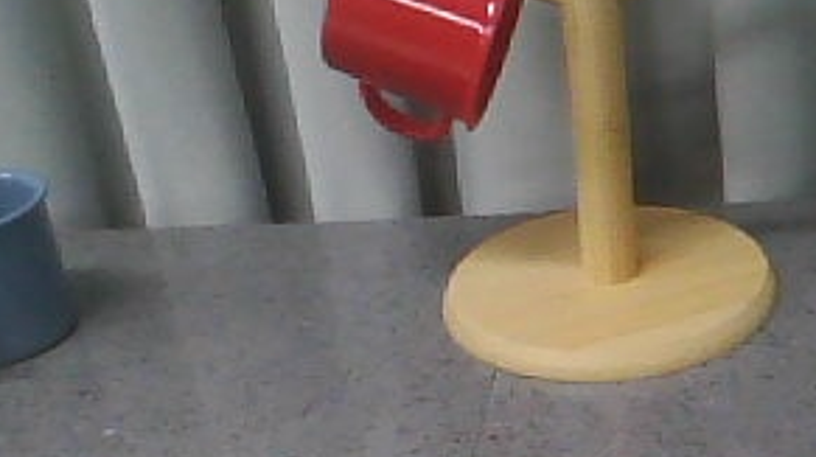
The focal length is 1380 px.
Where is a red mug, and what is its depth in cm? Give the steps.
Location: (424, 1)
Endpoints: (330, 1), (504, 56)
Apparent size = sqrt((504 - 330)^2 + (56 - 1)^2) = 182 px
True size ≈ 7.0 cm
Depth = focal length * true size / apparent size = 1380 * 7.0 / 182 = 53.1 cm
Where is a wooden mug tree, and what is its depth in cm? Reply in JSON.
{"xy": [607, 292], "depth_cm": 60.0}
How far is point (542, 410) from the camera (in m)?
0.546
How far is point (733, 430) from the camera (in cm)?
52.4
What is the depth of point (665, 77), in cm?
69.8
